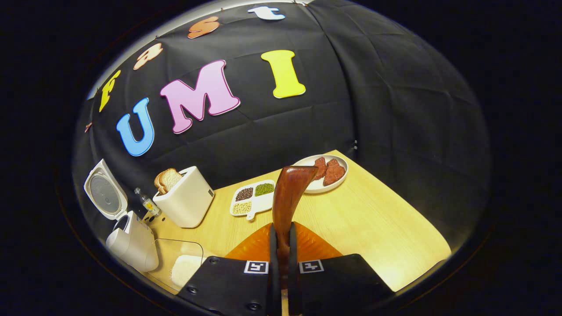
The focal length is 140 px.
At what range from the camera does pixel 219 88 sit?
19.43 inches

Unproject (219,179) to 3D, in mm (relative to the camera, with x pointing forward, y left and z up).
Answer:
(660, 314, -109)

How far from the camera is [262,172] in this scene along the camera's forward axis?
69.3 centimetres

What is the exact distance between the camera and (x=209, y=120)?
54.0cm

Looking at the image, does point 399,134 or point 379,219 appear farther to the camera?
point 399,134

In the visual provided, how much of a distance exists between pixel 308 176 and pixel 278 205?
0.114 feet

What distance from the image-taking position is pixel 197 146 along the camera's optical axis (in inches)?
22.56

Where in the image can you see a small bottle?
(147,202)

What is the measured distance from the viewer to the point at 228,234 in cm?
31.3

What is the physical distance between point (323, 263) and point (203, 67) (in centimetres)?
76.7

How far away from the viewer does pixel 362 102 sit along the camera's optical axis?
1.955 feet

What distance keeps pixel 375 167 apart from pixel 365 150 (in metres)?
0.130

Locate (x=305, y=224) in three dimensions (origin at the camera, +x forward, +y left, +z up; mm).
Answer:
(285, -54, -162)

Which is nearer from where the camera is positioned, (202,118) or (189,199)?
(189,199)

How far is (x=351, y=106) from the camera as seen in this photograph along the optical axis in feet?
2.153

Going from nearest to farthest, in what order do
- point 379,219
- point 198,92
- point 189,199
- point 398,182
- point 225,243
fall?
point 379,219 < point 225,243 < point 189,199 < point 198,92 < point 398,182

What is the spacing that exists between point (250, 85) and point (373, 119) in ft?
2.081

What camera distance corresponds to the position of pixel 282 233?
0.357ft
